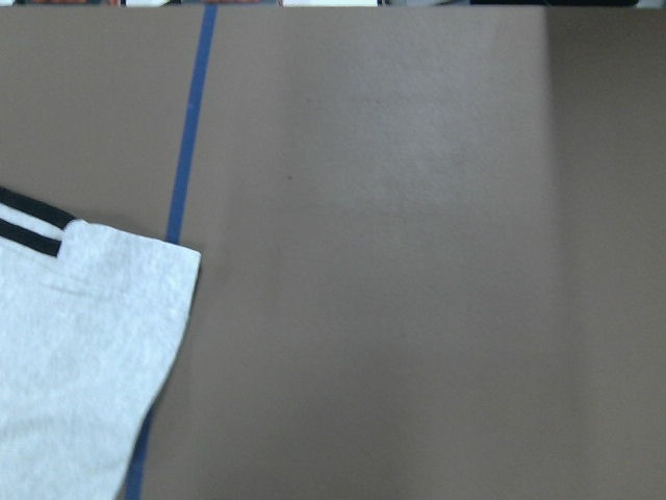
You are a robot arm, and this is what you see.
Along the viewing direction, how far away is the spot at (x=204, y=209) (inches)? approx. 13.0 inches
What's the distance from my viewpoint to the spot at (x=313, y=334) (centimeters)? approx. 30.3 centimeters
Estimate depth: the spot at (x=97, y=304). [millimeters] approx. 318 millimeters
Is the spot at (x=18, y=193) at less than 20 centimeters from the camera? no
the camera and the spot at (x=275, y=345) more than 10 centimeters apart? yes
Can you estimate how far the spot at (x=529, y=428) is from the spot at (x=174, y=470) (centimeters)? approx. 21.2 centimeters
